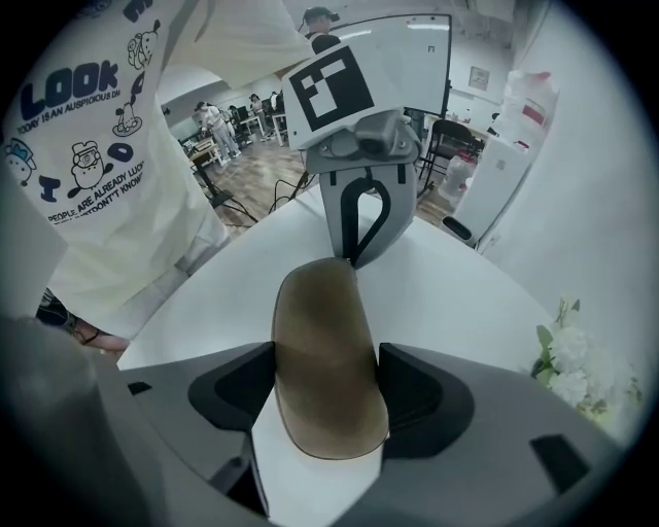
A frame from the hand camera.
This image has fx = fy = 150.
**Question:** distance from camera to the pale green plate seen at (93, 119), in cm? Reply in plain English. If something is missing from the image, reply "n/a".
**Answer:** n/a

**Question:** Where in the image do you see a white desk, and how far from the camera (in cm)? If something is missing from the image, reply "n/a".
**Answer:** (453, 300), 15.1 centimeters

